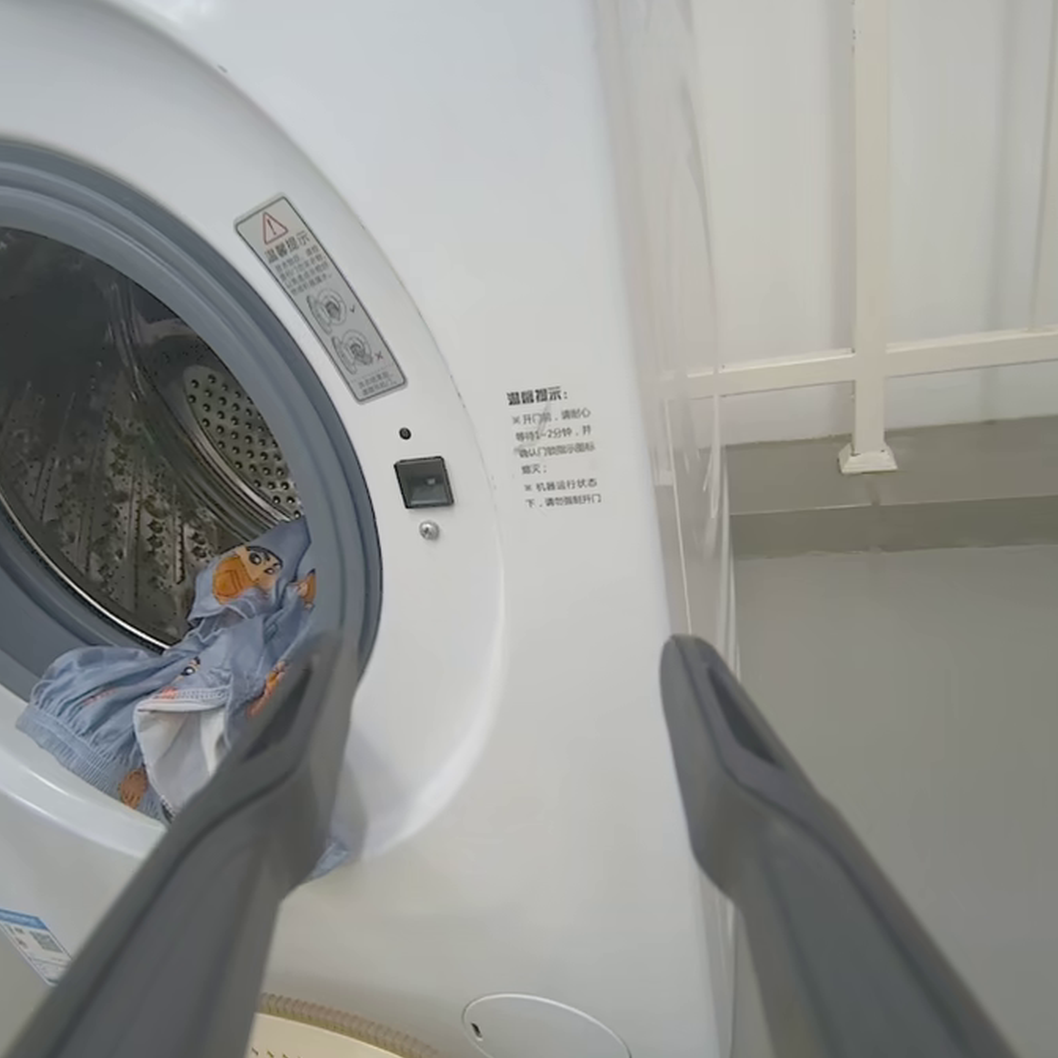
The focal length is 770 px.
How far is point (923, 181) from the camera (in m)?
0.948
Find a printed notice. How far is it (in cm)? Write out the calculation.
Location: (553, 435)
Edges: (546, 386), (560, 510)
Apparent size = sqrt((560 - 546)**2 + (510 - 386)**2) = 125 px
True size ~ 4.6 cm
Depth = focal length * true size / apparent size = 770 * 4.6 / 125 = 28.3 cm
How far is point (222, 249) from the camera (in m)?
0.298
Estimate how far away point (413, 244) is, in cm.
25.8
